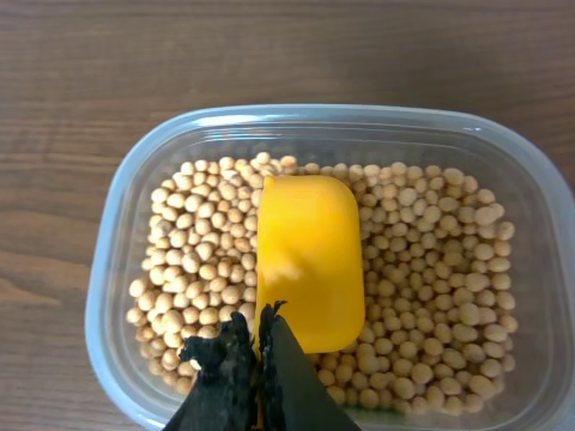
Question: Tell me how wide the yellow scoop is.
Answer: 3.6cm.

Question: The yellow scoop — real length?
Answer: 6.3cm.

Question: Where along the depth axis is the yellow scoop, counting from the camera?
Answer: 13.4cm.

